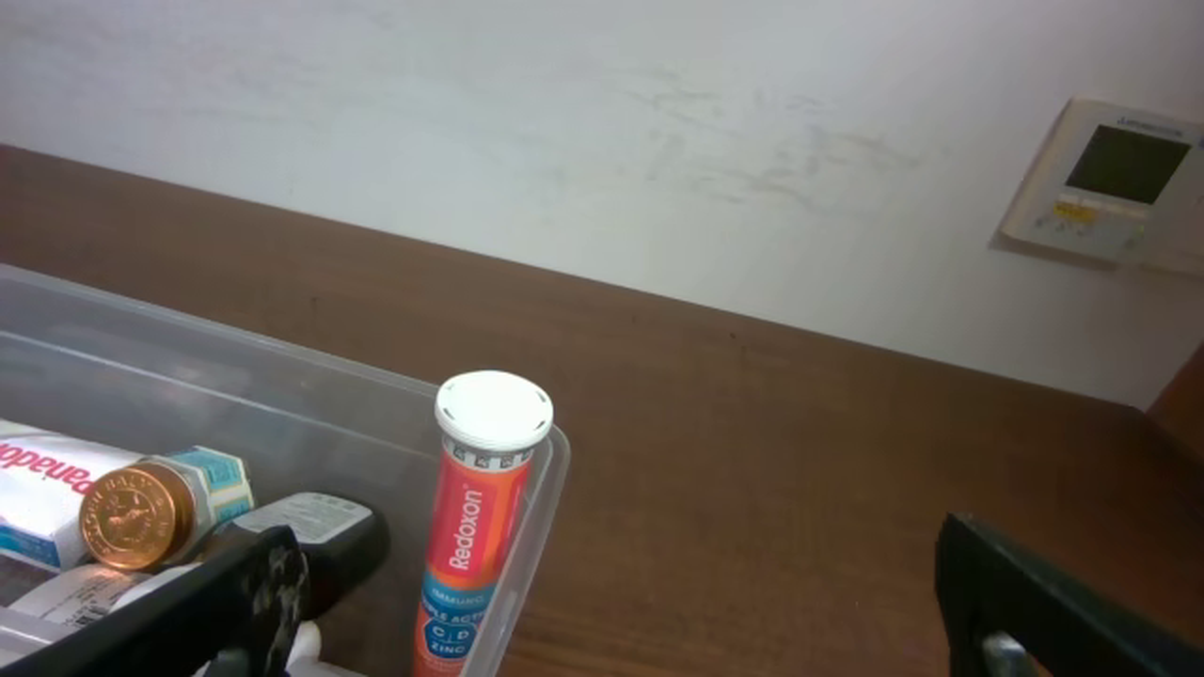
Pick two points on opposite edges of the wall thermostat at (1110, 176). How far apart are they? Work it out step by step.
Actual size ≈ 13.1 cm
Edges: (1091, 257), (1126, 109)
Size in the image = √((1126 - 1091)² + (257 - 109)²) = 152 px
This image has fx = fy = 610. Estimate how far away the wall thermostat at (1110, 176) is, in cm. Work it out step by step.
Depth = focal length · actual size / size in the image = 610 · 13.1 / 152 = 52.6 cm
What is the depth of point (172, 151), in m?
0.61
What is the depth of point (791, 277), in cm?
61.1
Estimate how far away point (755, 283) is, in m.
0.62
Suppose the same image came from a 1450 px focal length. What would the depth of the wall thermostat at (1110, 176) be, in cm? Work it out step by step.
Depth = focal length · actual size / size in the image = 1450 · 13.1 / 152 = 125.0 cm
